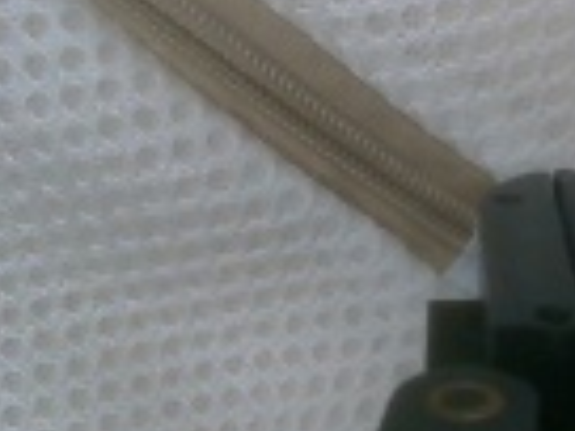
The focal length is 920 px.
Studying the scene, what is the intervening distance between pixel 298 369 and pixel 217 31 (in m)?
0.042

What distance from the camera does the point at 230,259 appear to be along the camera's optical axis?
11.8 cm

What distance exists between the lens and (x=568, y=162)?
103mm

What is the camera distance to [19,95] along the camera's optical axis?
12.1 cm

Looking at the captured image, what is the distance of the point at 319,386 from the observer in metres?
0.111

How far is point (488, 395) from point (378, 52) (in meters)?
0.061

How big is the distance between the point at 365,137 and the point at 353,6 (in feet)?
0.051

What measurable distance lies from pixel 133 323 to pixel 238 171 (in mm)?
24

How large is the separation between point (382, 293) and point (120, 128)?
38mm

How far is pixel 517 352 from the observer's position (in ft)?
0.204

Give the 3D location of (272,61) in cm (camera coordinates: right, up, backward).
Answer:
(-0.1, 1.8, -11.2)

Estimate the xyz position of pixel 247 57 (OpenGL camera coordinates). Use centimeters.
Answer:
(-0.4, 1.9, -11.3)

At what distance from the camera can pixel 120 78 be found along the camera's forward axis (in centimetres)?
11.9

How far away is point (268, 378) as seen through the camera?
116 mm

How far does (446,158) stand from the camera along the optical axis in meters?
0.108

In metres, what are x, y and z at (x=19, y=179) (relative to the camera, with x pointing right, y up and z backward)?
(-0.033, 0.005, -0.124)

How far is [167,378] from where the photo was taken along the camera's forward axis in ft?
0.394
